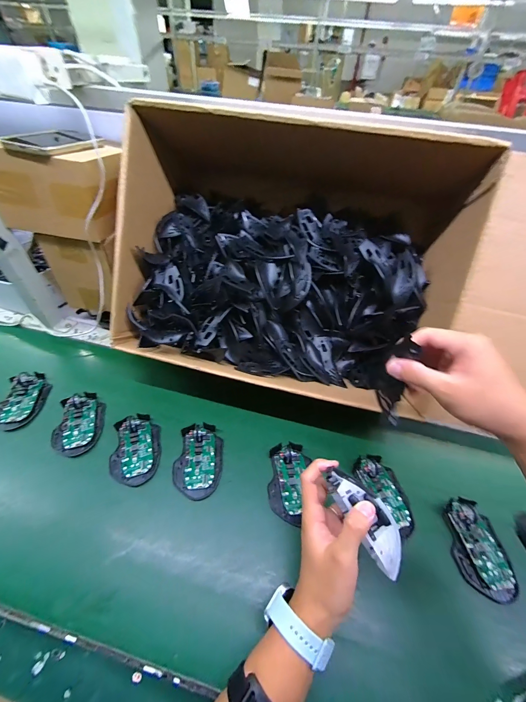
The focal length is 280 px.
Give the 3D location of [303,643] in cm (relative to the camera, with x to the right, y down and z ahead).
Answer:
(3.7, 26.8, 25.7)

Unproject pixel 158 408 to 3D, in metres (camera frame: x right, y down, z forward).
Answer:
(-0.195, 0.106, 0.523)

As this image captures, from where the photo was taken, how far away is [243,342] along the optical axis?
1.552 ft

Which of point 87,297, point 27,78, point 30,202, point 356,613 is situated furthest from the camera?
point 87,297

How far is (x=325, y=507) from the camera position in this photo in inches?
13.71

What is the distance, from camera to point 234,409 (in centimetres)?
53.3

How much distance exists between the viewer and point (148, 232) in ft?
1.614

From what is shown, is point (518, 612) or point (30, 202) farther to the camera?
point (30, 202)

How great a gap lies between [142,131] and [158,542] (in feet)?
1.948

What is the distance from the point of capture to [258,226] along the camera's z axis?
1.628ft

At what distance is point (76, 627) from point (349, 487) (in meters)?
0.352

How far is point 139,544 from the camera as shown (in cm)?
37.6

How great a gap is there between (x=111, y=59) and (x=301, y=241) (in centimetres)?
64.3

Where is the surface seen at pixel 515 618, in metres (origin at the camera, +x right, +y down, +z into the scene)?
(0.314, 0.332, 0.349)

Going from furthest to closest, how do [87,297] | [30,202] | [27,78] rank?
[87,297]
[30,202]
[27,78]

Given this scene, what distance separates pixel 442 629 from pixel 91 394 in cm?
62.5

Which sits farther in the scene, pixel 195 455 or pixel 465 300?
pixel 195 455

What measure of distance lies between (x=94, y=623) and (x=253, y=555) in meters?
0.197

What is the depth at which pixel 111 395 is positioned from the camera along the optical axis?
52.9cm

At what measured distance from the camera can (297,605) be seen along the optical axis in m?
0.278

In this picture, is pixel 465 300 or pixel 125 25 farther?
pixel 125 25

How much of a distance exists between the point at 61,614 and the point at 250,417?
0.342 metres

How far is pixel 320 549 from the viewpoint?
28.5 centimetres
